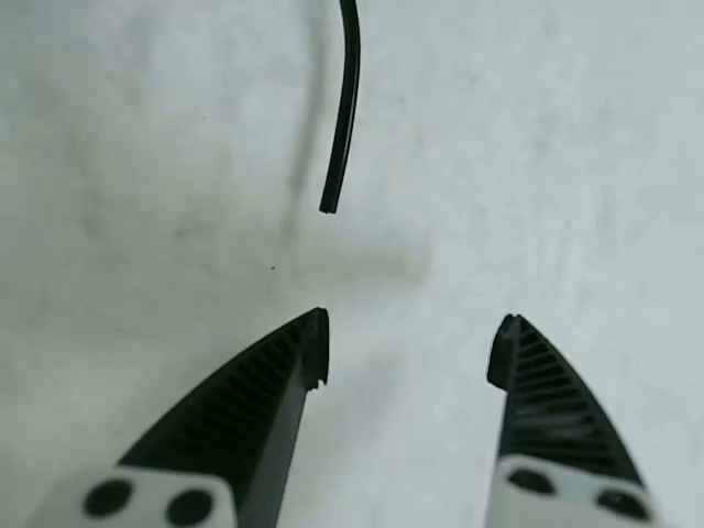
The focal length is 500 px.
point (688,465) depth (from camera) ... 0.177 m
point (64,50) depth (from camera) ... 0.147 m
point (657,197) camera depth ... 0.172 m
